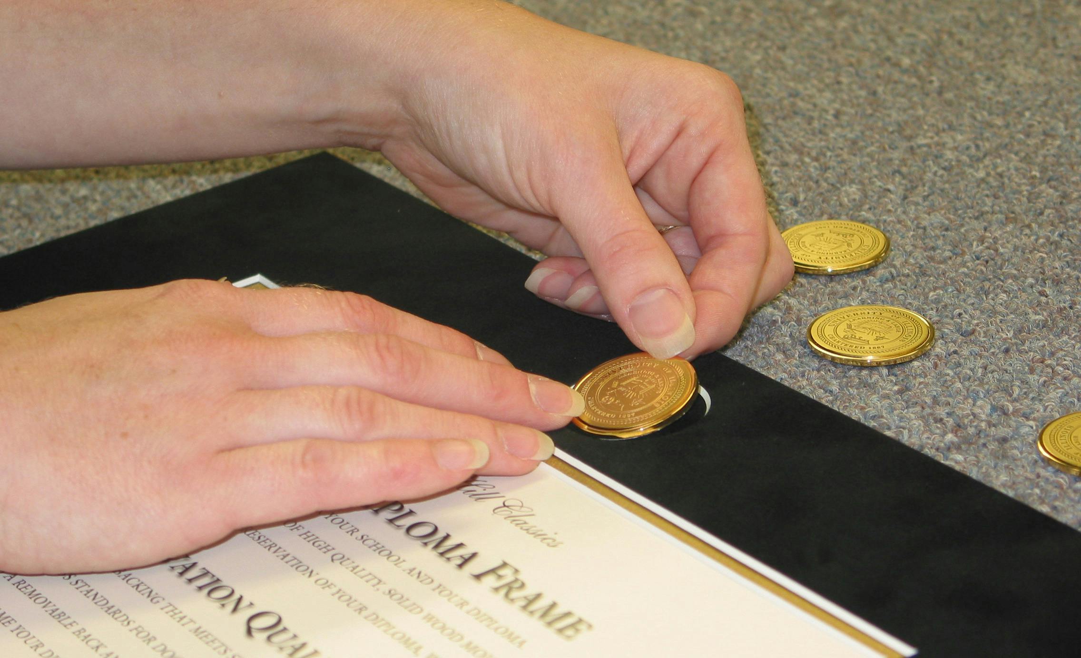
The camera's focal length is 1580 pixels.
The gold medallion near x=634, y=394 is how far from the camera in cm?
That's 42.3 cm.

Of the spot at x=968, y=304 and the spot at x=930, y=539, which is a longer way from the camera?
My answer is the spot at x=968, y=304.

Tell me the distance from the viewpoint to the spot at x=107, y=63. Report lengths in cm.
The depth is 49.4 cm.

